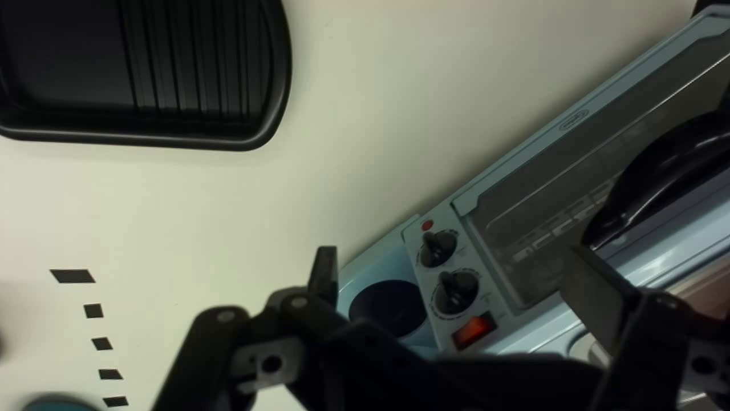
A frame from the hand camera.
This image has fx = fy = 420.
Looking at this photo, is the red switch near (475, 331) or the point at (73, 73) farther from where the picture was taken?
The point at (73, 73).

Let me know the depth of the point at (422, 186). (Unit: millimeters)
Around 415 millimeters.

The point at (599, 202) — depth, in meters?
Around 0.282 meters.

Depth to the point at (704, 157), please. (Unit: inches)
Around 8.9 inches.

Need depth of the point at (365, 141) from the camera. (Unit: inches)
Around 15.2 inches.

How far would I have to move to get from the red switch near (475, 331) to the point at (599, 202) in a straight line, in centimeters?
Around 12.1 centimeters.

